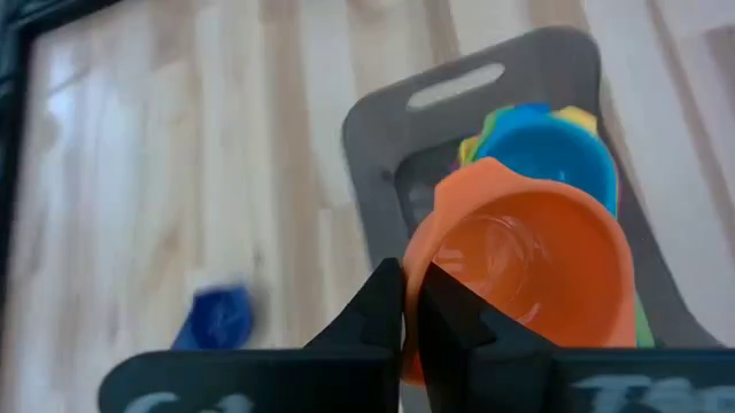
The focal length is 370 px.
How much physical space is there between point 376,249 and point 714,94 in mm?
234

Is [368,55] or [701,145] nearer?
[701,145]

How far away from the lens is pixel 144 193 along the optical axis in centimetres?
35.3

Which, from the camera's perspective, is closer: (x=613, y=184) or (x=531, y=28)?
(x=613, y=184)

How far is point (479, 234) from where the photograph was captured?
0.13 m

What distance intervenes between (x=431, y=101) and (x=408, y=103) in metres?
0.02

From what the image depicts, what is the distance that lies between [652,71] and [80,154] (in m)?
0.51

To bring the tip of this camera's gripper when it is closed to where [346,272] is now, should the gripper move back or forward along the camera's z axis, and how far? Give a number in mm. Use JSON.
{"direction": "forward", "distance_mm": 166}

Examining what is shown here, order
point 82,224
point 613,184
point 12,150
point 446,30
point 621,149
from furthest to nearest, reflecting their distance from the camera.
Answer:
1. point 12,150
2. point 82,224
3. point 446,30
4. point 621,149
5. point 613,184

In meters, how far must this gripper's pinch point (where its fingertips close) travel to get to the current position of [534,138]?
0.12

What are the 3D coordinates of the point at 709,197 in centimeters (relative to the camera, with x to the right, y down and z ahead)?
(19.8, -0.8, 21.6)

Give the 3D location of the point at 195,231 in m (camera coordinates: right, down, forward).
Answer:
(-0.153, 0.018, 0.325)

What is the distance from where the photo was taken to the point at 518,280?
12.7 centimetres

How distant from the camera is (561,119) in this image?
182 mm

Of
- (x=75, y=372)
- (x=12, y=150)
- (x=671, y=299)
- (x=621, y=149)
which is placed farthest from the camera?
(x=12, y=150)

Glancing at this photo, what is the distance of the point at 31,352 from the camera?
35.6 cm

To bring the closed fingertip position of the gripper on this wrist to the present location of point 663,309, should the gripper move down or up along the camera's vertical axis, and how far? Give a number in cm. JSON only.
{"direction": "down", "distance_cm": 3.8}

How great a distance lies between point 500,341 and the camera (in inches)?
2.35

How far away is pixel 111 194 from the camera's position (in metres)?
0.36

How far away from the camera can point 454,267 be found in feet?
0.41

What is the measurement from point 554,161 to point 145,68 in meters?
0.41

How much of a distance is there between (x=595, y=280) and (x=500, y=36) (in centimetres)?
22.4

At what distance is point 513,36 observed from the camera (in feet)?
0.89

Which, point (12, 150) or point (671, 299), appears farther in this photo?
point (12, 150)

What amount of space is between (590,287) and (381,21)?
274mm

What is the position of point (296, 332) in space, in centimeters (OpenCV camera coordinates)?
(-5.5, 9.1, 27.8)

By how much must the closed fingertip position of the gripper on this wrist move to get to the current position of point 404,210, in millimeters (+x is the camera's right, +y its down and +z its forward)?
(15, -19, 161)
